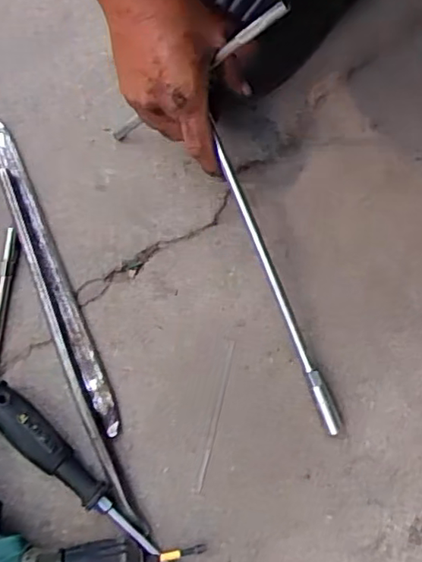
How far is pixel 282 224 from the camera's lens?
0.492 m

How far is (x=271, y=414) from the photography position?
0.452m

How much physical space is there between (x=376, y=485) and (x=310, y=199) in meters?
0.230

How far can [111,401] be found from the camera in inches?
17.79

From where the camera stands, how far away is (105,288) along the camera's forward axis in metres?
0.482

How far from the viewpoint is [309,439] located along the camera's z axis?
0.446 metres

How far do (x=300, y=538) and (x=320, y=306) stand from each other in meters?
0.170

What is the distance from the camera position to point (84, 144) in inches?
20.52

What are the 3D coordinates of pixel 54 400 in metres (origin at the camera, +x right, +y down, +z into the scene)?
(-0.118, 0.090, 0.458)

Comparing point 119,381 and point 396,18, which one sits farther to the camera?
point 396,18

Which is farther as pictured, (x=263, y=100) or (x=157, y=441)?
(x=263, y=100)

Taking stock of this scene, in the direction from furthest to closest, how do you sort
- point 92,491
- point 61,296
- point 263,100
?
point 263,100, point 61,296, point 92,491

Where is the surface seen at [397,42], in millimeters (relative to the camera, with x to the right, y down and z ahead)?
(175, -224, 531)

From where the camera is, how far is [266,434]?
44.9cm

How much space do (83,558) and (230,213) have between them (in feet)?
0.900

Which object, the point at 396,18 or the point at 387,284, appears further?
the point at 396,18

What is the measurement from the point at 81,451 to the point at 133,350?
8.2 cm

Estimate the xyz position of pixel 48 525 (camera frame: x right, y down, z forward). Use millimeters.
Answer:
(-115, 174, 439)

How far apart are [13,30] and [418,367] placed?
479 millimetres

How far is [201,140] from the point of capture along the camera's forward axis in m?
0.435

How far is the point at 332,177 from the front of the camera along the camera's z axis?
1.651 feet

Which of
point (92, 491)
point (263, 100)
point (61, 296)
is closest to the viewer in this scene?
point (92, 491)

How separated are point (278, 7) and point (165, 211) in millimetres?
187
